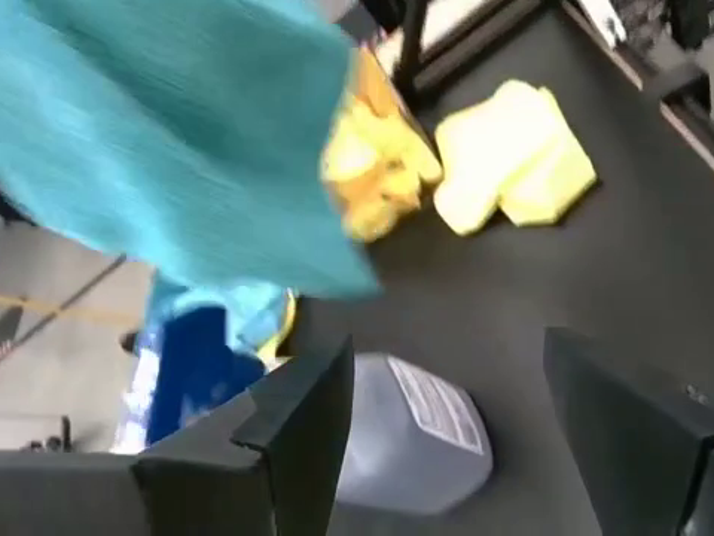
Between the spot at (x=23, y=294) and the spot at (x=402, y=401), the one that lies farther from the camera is the spot at (x=23, y=294).
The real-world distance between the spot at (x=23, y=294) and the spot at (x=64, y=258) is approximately 58.2 cm.
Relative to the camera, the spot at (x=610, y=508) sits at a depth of 7.5 cm.
